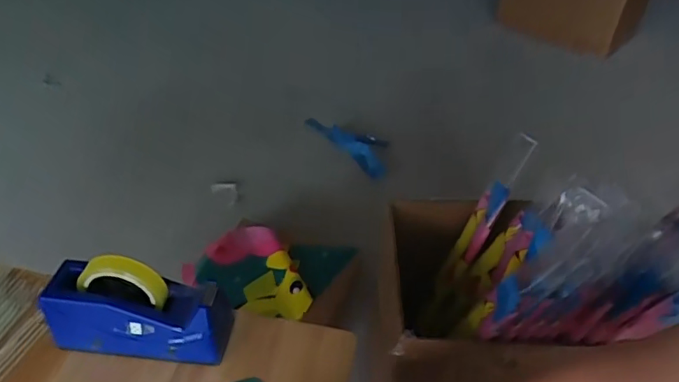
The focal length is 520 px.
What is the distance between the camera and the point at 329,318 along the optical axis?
1.198 metres

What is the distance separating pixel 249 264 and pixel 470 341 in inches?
27.89

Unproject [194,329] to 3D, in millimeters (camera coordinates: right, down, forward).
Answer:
(-167, 160, 598)

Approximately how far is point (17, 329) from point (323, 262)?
2.594 feet

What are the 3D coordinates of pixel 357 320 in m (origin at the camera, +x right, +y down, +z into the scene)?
(0.039, 0.279, 1.117)

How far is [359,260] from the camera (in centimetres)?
120.2

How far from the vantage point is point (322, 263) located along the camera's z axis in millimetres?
1355

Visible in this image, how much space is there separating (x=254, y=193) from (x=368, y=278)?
26.97 inches

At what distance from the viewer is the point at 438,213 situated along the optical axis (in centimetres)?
101.8

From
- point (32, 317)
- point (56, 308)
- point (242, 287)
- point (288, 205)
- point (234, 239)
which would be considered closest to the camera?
point (56, 308)

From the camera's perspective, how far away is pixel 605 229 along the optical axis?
2.342 ft

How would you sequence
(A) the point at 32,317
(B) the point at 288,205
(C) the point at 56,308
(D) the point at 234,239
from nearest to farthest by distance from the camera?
(C) the point at 56,308 → (A) the point at 32,317 → (D) the point at 234,239 → (B) the point at 288,205

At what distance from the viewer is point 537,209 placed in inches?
37.04

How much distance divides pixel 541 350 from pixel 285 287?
0.689 meters

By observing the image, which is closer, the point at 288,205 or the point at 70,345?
the point at 70,345

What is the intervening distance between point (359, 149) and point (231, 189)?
0.473 meters

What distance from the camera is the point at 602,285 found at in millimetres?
683

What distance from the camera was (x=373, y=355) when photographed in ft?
3.215

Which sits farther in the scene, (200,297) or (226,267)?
(226,267)

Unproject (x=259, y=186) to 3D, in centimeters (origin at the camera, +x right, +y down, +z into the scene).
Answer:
(-26.1, -1.6, 169.3)

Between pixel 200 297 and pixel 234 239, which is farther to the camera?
pixel 234 239

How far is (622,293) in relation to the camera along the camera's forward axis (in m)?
0.715

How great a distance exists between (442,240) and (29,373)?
0.706 meters
